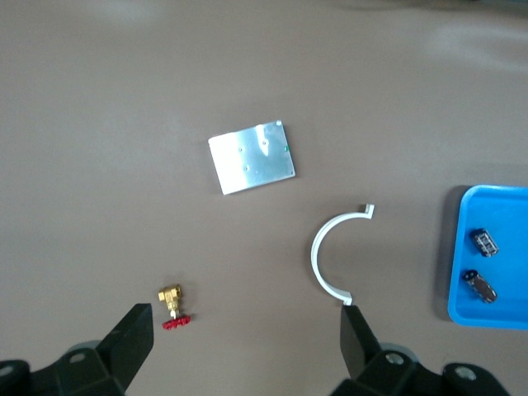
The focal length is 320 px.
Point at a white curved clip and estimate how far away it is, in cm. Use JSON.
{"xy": [334, 292], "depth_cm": 58.6}
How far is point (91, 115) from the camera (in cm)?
58.1
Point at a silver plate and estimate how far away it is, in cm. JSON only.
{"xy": [252, 157], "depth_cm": 55.1}
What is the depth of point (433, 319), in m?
0.618
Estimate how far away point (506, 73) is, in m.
0.582
